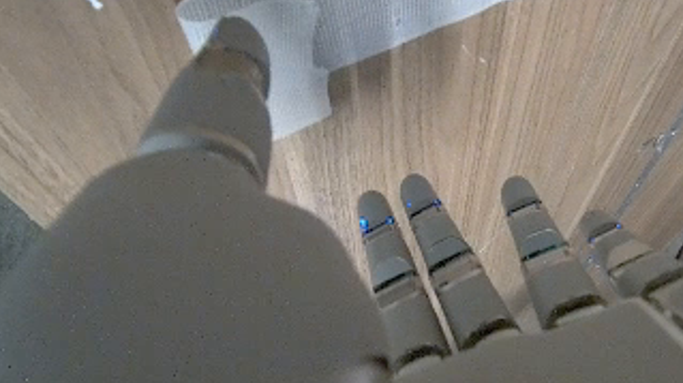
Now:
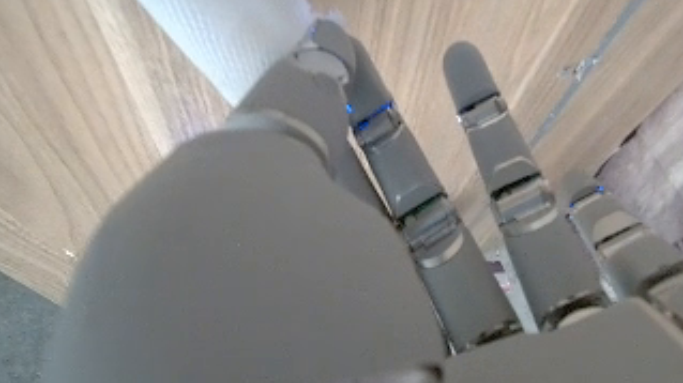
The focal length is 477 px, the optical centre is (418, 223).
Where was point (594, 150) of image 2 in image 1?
out of view
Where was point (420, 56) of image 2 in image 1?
[515, 155]
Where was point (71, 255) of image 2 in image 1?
hidden
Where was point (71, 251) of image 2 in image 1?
hidden
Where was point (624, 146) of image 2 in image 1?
out of view
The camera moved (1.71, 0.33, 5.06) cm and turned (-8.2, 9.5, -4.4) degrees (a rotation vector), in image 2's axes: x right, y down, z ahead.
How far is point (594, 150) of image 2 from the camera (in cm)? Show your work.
Same point in image 1: out of view, so can't triangulate
Depth ≈ 73.5 cm
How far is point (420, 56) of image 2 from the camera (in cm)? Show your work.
Same point in image 1: (515, 155)
Lens distortion: small, but non-square pixels can throw off triangulation
Depth ≈ 30.5 cm
